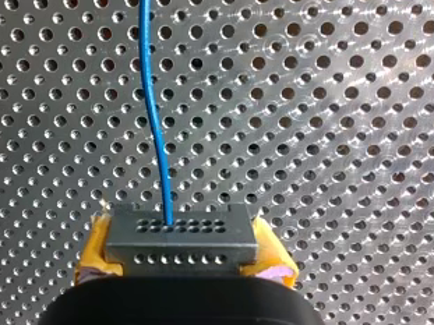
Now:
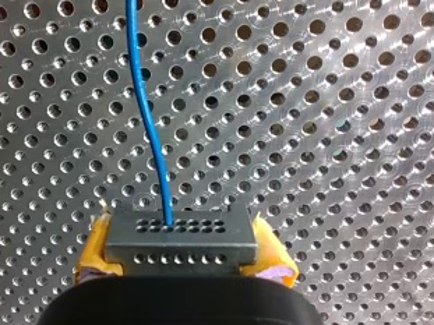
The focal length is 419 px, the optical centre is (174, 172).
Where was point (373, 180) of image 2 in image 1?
[368, 200]
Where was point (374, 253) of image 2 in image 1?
[365, 263]
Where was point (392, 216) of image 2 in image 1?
[385, 234]
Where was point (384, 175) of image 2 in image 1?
[377, 197]
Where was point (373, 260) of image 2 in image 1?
[363, 269]
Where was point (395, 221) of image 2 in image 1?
[387, 238]
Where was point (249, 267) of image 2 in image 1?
on the gripper
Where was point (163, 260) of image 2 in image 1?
moved
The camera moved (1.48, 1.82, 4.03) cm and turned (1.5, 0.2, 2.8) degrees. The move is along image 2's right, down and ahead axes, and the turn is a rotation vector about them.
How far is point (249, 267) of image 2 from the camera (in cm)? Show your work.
In image 1: it moves with the camera, so can't triangulate
Depth ≈ 11.1 cm
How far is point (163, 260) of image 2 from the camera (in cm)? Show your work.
In image 1: it moved, so can't triangulate
Depth ≈ 11.1 cm
